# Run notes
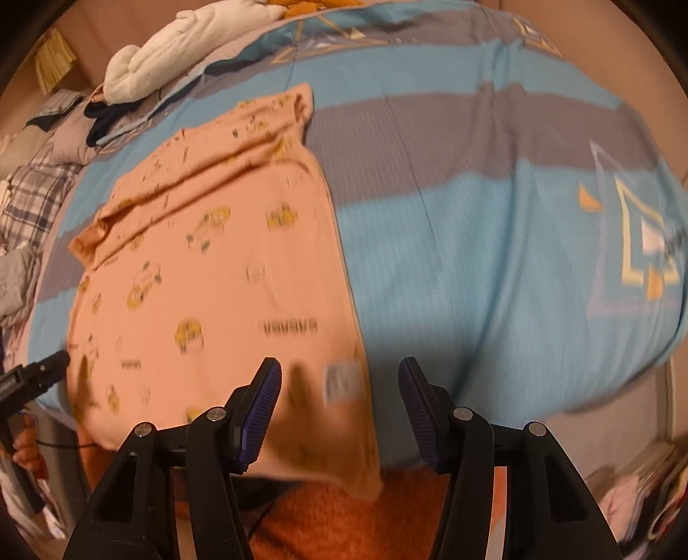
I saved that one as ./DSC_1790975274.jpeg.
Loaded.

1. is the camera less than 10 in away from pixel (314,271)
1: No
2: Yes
2
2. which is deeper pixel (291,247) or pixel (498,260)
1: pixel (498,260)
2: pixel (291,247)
2
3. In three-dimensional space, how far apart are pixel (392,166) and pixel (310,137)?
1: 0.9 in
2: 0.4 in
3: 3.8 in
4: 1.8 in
3
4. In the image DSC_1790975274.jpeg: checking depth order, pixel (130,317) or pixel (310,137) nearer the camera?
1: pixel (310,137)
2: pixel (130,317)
2
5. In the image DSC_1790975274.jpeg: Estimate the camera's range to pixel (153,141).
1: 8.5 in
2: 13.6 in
2
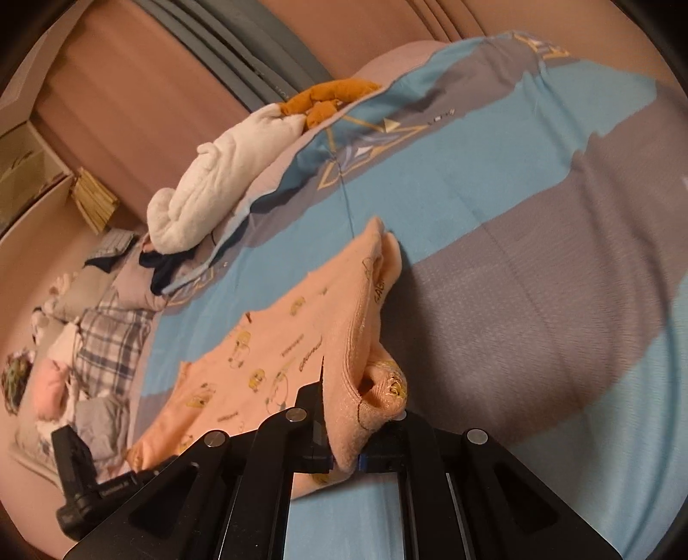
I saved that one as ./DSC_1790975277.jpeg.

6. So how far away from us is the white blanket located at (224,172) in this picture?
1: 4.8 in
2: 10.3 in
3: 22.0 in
3
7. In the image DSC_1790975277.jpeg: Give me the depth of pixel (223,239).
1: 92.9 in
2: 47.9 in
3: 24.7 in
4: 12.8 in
3
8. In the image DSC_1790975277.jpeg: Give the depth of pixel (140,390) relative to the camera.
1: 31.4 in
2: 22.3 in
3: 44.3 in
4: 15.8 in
2
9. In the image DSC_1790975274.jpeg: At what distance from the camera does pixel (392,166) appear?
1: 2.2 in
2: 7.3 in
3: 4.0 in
2
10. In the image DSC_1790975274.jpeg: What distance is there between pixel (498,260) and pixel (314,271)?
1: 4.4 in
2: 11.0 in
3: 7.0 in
1
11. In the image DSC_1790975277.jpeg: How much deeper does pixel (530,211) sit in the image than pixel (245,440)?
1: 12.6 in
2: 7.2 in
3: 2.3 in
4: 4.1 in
4
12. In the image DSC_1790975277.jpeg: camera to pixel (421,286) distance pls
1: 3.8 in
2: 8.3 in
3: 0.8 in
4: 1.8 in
2
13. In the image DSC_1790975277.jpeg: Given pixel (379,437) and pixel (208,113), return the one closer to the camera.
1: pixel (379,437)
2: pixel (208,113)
1
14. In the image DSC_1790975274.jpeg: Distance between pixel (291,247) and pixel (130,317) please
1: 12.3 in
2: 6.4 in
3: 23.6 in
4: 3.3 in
2
